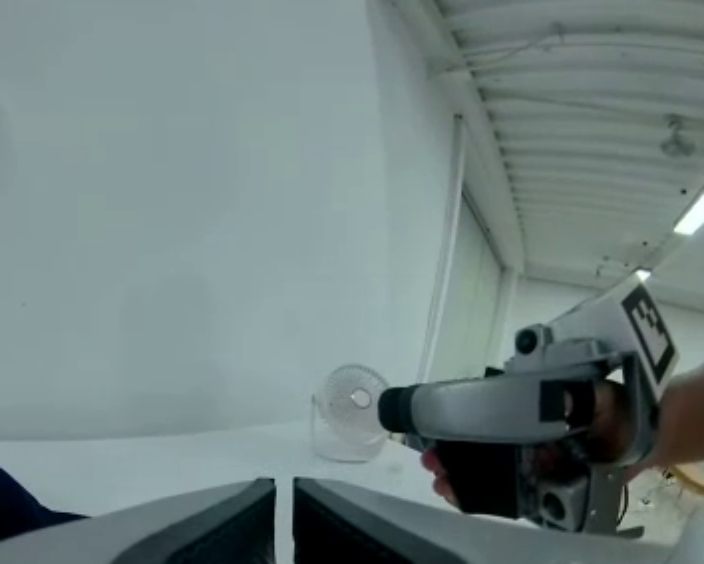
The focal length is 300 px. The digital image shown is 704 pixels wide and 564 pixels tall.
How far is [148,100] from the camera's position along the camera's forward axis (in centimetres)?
46.8

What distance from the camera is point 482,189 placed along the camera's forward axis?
290.1 cm

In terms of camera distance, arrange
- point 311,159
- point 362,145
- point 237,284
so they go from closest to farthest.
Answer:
1. point 237,284
2. point 311,159
3. point 362,145

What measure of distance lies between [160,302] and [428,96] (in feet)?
5.67

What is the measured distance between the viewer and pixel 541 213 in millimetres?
3480

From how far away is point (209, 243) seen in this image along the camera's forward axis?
0.61m

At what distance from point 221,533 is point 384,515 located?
44 millimetres

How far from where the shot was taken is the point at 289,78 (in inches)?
30.32

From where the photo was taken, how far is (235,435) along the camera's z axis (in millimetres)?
504

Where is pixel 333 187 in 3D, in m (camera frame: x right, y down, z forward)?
(-0.055, -0.301, 0.953)

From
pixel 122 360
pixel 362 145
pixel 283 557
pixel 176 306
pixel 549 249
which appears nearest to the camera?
pixel 283 557

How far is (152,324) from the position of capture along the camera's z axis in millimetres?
502

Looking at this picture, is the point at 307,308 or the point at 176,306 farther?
the point at 307,308

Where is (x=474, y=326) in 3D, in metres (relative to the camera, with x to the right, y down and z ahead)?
(1.592, 0.542, 3.828)

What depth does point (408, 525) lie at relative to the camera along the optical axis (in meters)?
0.06

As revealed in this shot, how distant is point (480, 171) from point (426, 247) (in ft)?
4.81

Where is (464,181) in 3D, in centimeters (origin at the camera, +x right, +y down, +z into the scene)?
(105.1, -94.3, 279.7)

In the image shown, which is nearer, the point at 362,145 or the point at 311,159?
the point at 311,159

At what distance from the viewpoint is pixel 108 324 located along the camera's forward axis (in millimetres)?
429

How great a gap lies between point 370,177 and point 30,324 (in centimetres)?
110.2

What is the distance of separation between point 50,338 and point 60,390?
97 mm

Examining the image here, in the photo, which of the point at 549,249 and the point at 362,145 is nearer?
the point at 362,145

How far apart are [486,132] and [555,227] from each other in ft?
7.09
